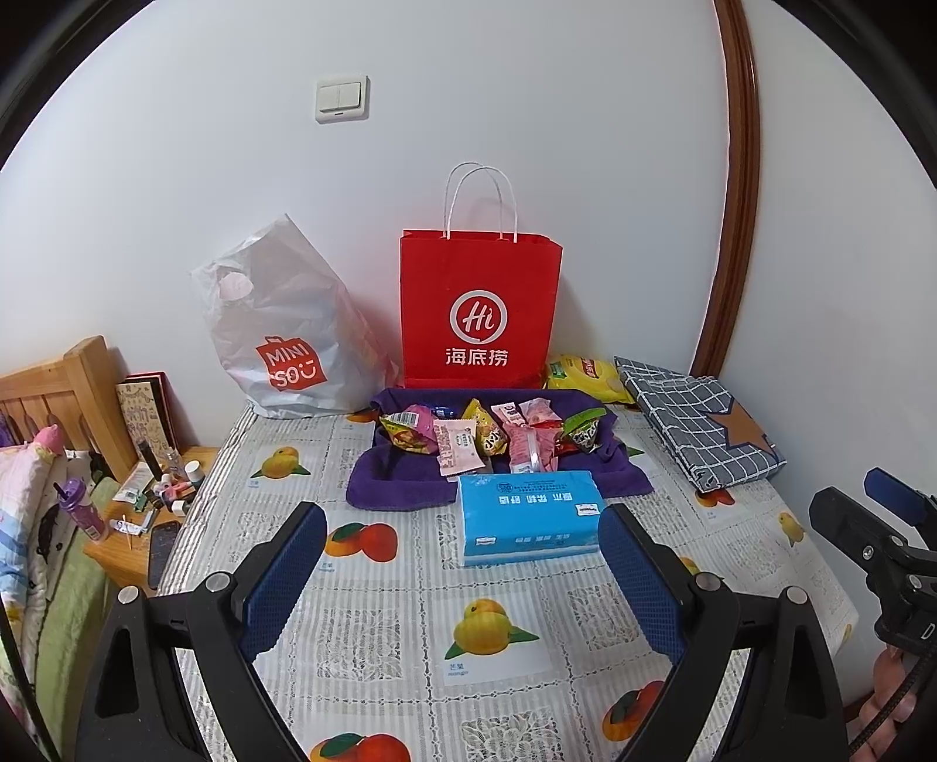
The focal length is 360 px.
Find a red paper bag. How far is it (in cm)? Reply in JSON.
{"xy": [476, 295], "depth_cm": 50.3}
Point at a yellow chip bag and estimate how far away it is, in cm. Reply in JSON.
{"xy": [489, 438], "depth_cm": 46.8}
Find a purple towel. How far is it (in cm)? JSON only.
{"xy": [382, 472], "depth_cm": 43.8}
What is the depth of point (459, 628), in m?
0.291
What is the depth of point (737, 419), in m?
0.562
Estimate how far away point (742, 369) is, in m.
0.622
